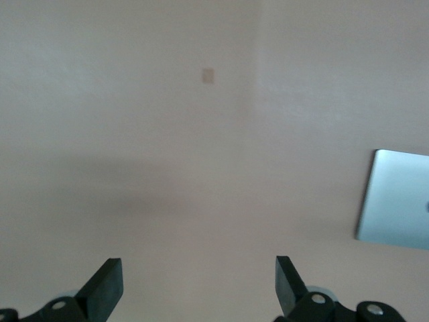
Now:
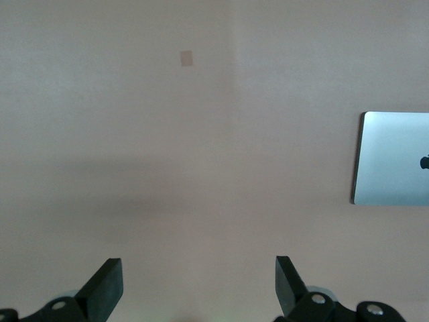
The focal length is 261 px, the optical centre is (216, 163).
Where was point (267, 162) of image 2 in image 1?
[275, 187]
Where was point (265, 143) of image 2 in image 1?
[275, 168]
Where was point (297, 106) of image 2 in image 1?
[311, 135]
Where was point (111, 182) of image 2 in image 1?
[116, 188]
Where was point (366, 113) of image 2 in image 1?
[379, 151]
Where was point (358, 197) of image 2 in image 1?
[362, 233]
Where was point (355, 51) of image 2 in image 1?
[374, 89]
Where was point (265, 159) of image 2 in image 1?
[273, 184]
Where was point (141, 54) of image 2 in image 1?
[164, 66]
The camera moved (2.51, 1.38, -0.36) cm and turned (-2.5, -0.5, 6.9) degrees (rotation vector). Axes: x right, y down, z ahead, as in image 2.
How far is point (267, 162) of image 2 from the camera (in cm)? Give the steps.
In image 1: (275, 187)
Lens distortion: small
Without the rotation = (275, 187) rotated by (2.5, 0.5, -6.9) degrees = (279, 168)
Shift in x = 279 - 267 = 12 px
Pixels from centre = 279 - 216 = 63 px
Depth = (focal length · move right - pixels from centre · move ahead) / shift = (261 · 2.51 - 63 · (-0.36)) / 12 = (655.11 - (-22.68)) / 12 = 677.79 / 12 = 56.5 cm
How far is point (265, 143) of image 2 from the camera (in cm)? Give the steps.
In image 1: (275, 168)
Lens distortion: small
Without the rotation = (275, 168) rotated by (2.5, 0.5, -6.9) degrees = (277, 149)
Shift in x = 277 - 265 = 12 px
Pixels from centre = 277 - 216 = 61 px
Depth = (focal length · move right - pixels from centre · move ahead) / shift = (261 · 2.51 - 61 · (-0.36)) / 12 = (655.11 - (-21.96)) / 12 = 677.07 / 12 = 56.4 cm
